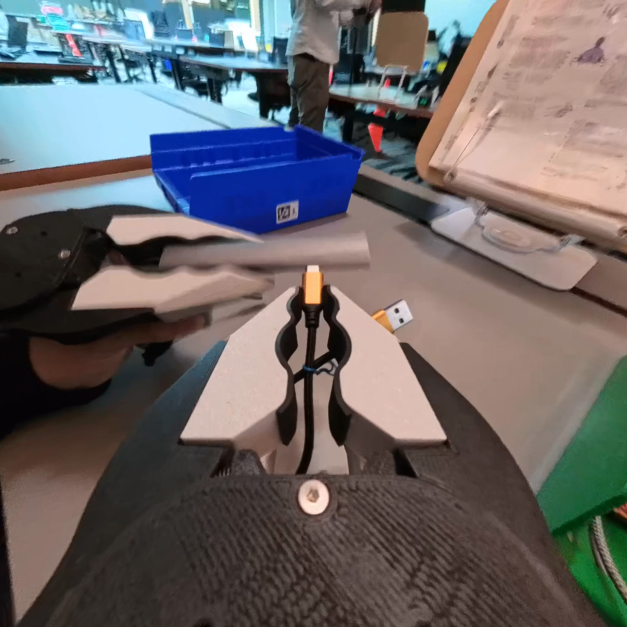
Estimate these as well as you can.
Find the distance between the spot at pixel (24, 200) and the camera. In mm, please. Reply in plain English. Approximately 446 mm.
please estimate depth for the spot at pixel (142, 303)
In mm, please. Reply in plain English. Looks like 135 mm.
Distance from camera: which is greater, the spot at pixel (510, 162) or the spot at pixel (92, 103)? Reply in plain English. The more distant is the spot at pixel (92, 103).
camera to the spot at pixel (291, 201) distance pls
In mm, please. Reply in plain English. Approximately 412 mm.
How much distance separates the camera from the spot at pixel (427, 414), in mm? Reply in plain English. Approximately 69 mm.
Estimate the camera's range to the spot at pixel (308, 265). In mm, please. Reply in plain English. It's roughly 148 mm from the lens.
